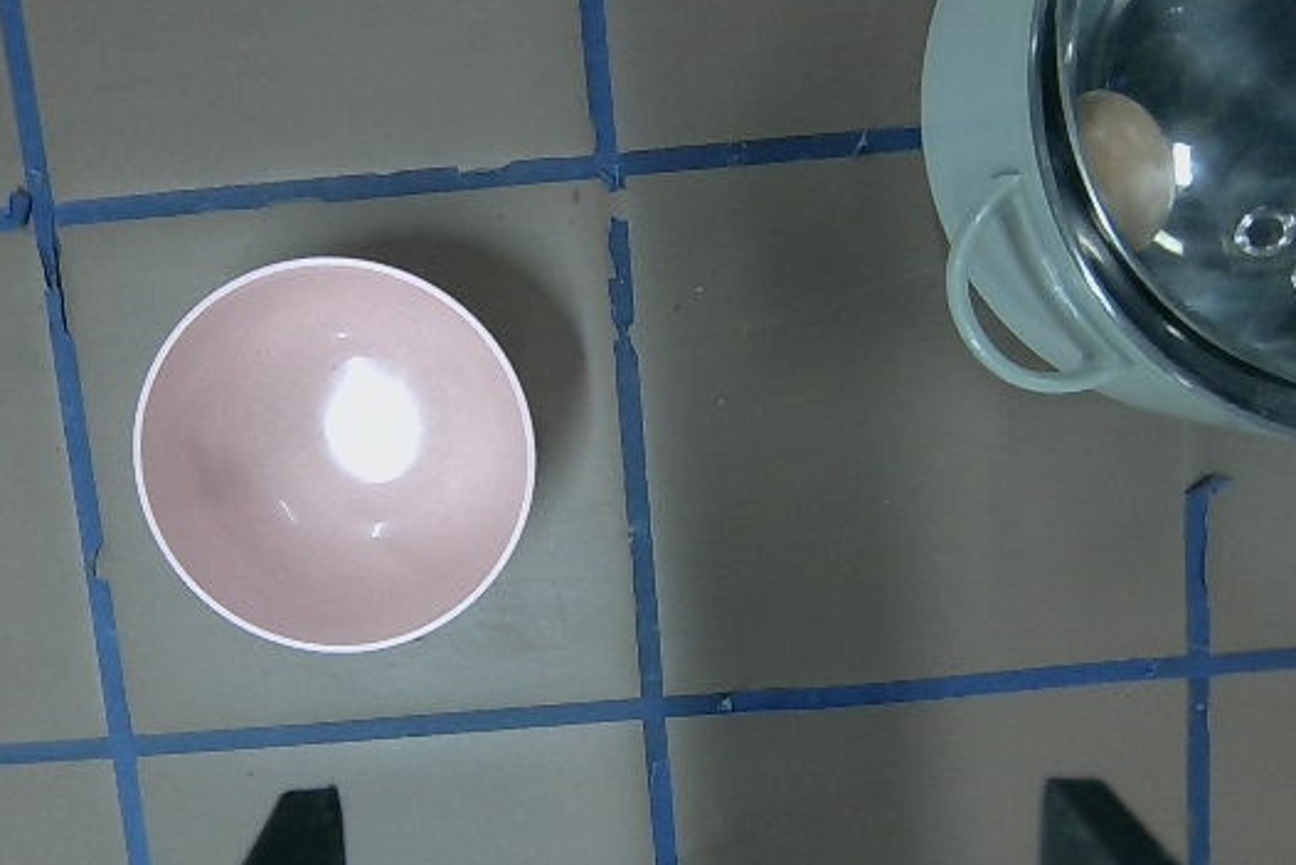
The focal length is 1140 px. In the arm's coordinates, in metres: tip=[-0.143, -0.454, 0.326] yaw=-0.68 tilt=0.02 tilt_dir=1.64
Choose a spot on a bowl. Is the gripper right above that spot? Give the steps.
Bowl: pixel (333, 432)
Going straight down, the gripper lands at: (638, 460)
Offset right in the image ≈ -0.129 m
Offset up in the image ≈ 0.015 m
Image right, in the arm's axes = (cos(yaw), sin(yaw)) = (cos(-0.68), sin(-0.68)) = (0.778, -0.629)
Image up, in the arm's axes = (-sin(yaw), cos(yaw)) = (0.629, 0.778)
Move = offset right × image right + offset up × image up = -0.129 × (0.778, -0.629) + 0.015 × (0.629, 0.778) = (-0.091, 0.093) m
Goal = tip + move = (-0.143, -0.454) + (-0.091, 0.093) = (-0.234, -0.361) m
Length of the move = √((-0.091)² + 0.093²) = 0.130 m
Lined up (within 0.02 m)? 0.130 ≥ 0.02, so no
